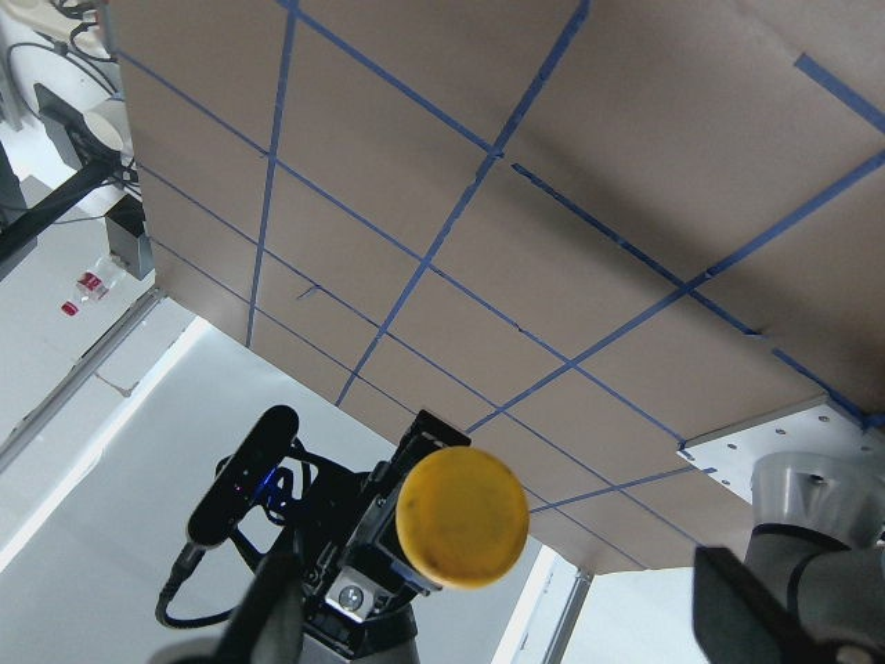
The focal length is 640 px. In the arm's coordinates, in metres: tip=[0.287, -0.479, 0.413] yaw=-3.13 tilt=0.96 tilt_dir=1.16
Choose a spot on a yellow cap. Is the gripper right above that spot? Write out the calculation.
Yellow cap: pixel (461, 516)
Going straight down, the gripper lands at: (500, 554)
Gap right in the image ≈ -0.014 m
Gap up in the image ≈ 0.000 m
Image right, in the arm's axes = (cos(yaw), sin(yaw)) = (cos(-3.13), sin(-3.13)) = (-1.000, -0.012)
Image up, in the arm's axes = (-sin(yaw), cos(yaw)) = (0.012, -1.000)
Move = gap right * image right + gap up * image up = -0.014 * (-1.000, -0.012) + 0.000 * (0.012, -1.000) = (0.014, 0.000) m
Goal = tip + move = (0.287, -0.479) + (0.014, 0.000) = (0.301, -0.479) m
Distance to move = sqrt(0.014^2 + 0.000^2) = 0.014 m
Lined up (within 0.02 m)? 0.014 < 0.02, so yes
